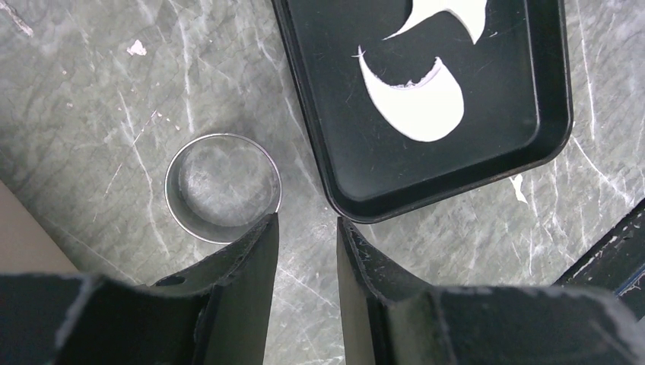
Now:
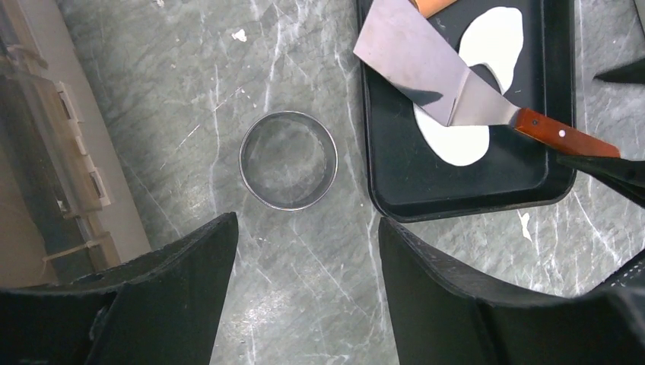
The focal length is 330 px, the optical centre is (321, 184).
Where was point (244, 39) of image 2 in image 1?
[143, 51]
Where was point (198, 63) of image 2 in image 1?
[98, 94]
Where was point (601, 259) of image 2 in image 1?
[610, 205]
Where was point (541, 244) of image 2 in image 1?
[538, 204]
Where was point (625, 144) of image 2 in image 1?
[635, 67]
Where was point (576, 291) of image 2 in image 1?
[583, 244]
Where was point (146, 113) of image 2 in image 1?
[57, 166]
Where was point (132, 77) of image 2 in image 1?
[27, 129]
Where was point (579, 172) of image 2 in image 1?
[578, 115]
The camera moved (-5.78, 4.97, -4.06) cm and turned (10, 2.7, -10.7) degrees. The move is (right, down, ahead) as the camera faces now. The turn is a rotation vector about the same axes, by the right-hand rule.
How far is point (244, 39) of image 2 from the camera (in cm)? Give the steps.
Same point in image 1: (143, 51)
Lens distortion: small
With the camera's turn undone = (143, 51) rotated by (-10, -2.7, 10.7) degrees = (156, 81)
Parallax in x = 156 - 244 = -88 px
Pixels from centre = 156 - 321 = -165 px
Depth = (focal length · move right - pixels from centre · move ahead) / parallax = (330 · (-5.78) - (-165) · (-4.06)) / (-88) = (-1907.4 - 669.9) / (-88) = -2577.3 / (-88) = 29.3 cm
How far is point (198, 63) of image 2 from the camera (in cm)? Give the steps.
Same point in image 1: (98, 94)
Lens distortion: small
With the camera's turn undone = (98, 94) rotated by (-10, -2.7, 10.7) degrees = (100, 111)
Parallax in x = 100 - 198 = -98 px
Pixels from centre = 100 - 321 = -221 px
Depth = (focal length · move right - pixels from centre · move ahead) / parallax = (330 · (-5.78) - (-221) · (-4.06)) / (-98) = (-1907.4 - 897.26) / (-98) = -2804.66 / (-98) = 28.6 cm
